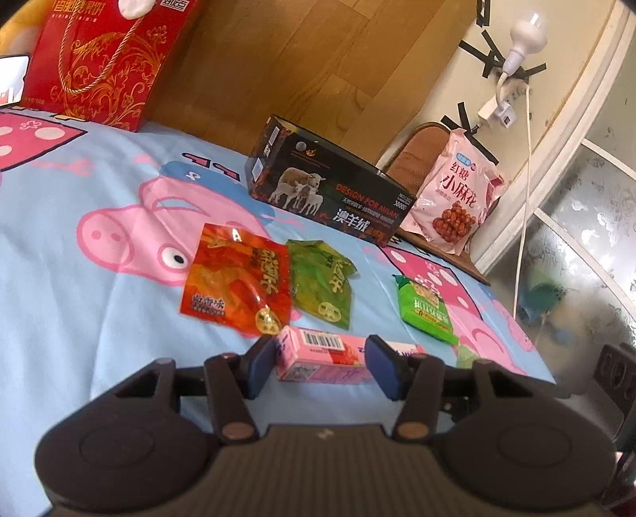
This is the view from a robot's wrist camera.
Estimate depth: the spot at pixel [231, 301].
169 mm or so.

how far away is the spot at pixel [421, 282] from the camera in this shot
Somewhere near 383 mm.

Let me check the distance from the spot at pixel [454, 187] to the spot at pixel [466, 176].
My estimate is 34 mm.

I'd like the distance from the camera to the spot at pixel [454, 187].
518 mm, roughly.

